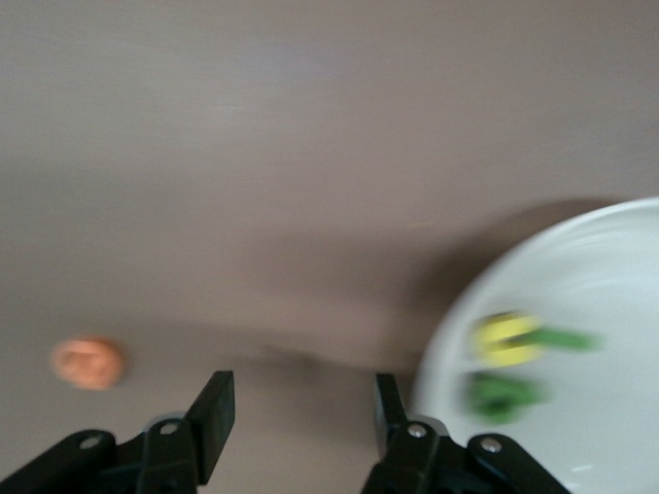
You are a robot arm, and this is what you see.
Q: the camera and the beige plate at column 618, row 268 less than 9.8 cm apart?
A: No
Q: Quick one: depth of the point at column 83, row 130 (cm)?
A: 18.8
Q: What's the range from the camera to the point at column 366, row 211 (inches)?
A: 7.5
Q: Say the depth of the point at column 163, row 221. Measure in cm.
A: 19.5
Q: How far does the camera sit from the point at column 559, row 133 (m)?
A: 0.182
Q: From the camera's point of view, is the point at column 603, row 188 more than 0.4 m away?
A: No
